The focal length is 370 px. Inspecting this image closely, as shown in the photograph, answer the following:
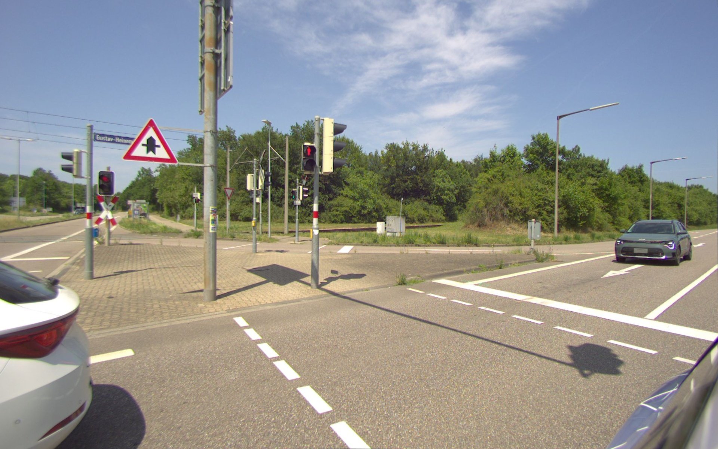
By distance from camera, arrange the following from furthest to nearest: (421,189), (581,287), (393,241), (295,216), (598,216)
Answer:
(421,189), (295,216), (598,216), (393,241), (581,287)

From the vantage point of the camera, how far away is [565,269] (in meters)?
11.2

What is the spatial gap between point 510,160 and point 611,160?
1558 centimetres

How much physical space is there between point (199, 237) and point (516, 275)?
19.3 m

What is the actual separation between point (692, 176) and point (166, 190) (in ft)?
296

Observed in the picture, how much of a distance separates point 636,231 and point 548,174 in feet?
91.5

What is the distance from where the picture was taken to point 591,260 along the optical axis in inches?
543

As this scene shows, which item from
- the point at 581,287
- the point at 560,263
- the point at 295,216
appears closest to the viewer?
the point at 581,287

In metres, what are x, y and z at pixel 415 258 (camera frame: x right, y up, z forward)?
(2.15, -1.29, 12.97)

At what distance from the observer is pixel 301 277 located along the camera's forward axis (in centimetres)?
911

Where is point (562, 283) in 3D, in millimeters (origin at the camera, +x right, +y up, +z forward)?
(4960, -1446, 8835)

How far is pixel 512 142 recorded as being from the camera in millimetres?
41365

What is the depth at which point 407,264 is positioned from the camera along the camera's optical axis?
1136cm

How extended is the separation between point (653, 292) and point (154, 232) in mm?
29322

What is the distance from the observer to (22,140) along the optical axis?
32372mm

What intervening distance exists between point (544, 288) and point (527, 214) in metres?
27.5

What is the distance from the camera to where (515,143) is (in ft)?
135

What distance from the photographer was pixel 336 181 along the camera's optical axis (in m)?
51.7

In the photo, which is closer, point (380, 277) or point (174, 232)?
point (380, 277)

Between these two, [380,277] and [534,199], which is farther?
[534,199]

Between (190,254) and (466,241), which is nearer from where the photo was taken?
(190,254)

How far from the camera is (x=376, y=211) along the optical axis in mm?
50966

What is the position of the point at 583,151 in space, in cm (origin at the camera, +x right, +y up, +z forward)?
(2357, 680, 3808)
